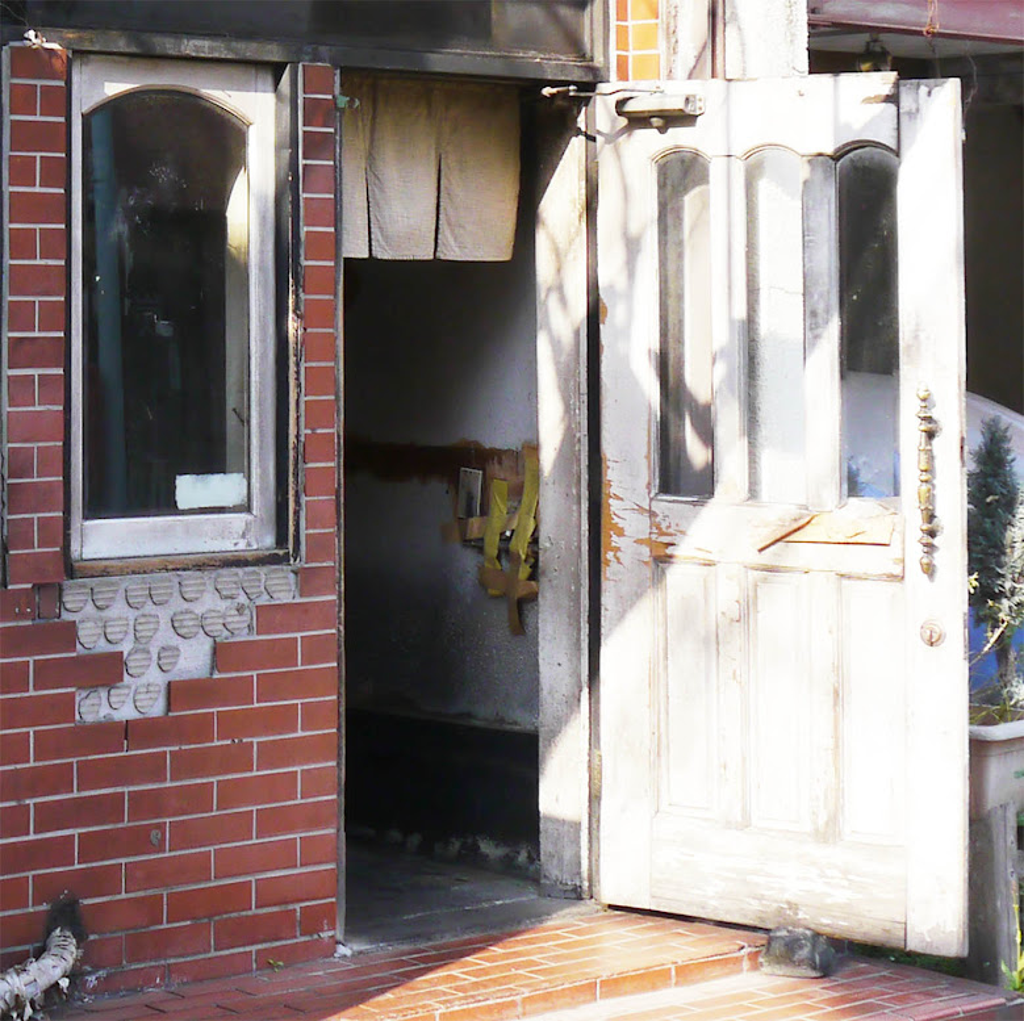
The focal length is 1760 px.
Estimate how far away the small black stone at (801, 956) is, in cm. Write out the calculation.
Edge pixels: (761, 951), (835, 958)
Actual span ≈ 23.1 cm
Span in pixels = sqrt((835 - 761)^2 + (958 - 951)^2) = 74 px
Depth = focal length * actual span / span in pixels = 1760 * 23.1 / 74 = 549.4 cm
